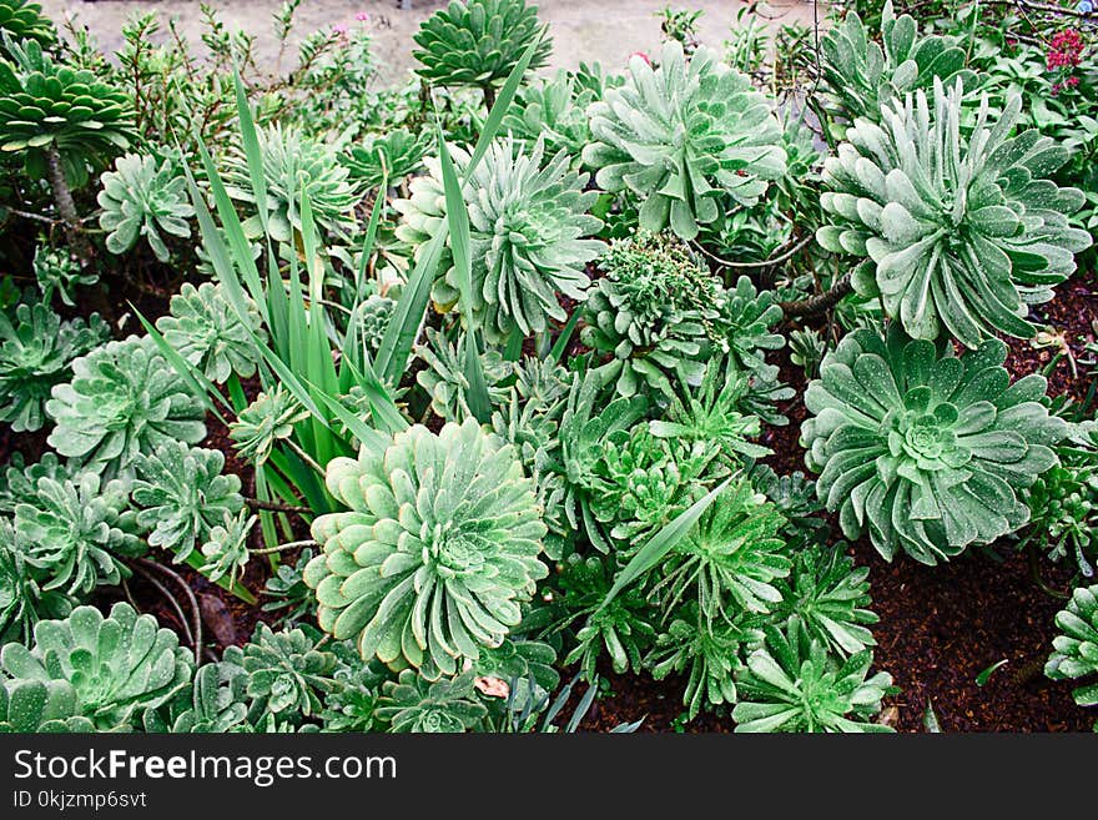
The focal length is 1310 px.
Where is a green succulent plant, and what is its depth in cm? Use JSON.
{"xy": [951, 217], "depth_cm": 108.1}
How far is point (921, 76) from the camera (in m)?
1.269
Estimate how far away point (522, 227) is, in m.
1.166
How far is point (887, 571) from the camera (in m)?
1.281
